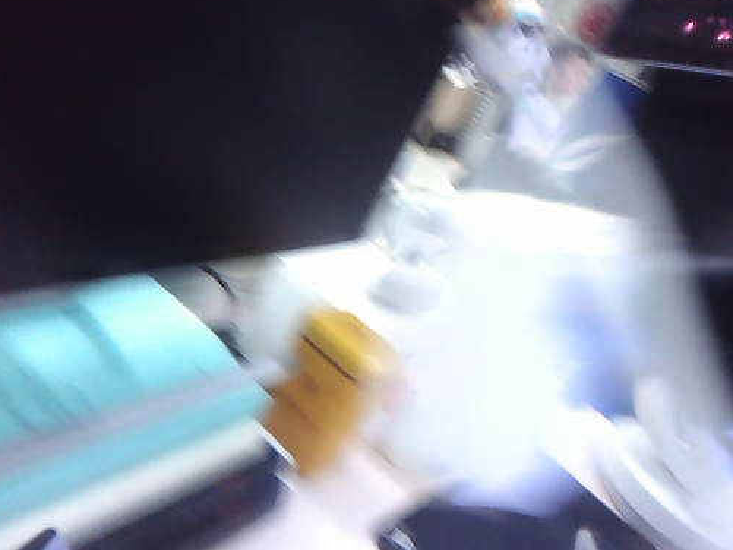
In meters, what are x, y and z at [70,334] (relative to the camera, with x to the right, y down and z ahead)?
(-0.205, 0.041, 0.469)

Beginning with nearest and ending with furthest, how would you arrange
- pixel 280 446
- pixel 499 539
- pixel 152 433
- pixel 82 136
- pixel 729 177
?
pixel 729 177, pixel 82 136, pixel 152 433, pixel 280 446, pixel 499 539

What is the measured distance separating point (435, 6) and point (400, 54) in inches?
1.54

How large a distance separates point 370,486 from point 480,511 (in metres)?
0.12

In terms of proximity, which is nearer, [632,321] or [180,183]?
[632,321]

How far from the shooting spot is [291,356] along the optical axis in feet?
1.84

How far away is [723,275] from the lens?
19.0 centimetres

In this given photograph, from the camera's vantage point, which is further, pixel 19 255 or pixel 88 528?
pixel 88 528

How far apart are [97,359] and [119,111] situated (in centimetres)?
20.6

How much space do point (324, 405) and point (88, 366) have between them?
0.617 ft

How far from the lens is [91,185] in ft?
1.10

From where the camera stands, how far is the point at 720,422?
0.20m

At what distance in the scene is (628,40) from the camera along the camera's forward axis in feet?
0.71

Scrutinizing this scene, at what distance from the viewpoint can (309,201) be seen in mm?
479

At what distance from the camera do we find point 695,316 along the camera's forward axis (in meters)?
0.19

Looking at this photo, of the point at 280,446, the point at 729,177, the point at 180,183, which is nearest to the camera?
the point at 729,177

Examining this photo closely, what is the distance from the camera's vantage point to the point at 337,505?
58.9cm

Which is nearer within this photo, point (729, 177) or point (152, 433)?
point (729, 177)

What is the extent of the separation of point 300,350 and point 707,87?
1.320ft

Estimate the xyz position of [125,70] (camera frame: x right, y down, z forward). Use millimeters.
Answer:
(-111, -94, 311)

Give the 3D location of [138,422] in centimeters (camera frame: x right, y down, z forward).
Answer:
(-14.5, 9.4, 42.8)

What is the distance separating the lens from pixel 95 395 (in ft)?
1.42

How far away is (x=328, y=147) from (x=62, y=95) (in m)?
0.19
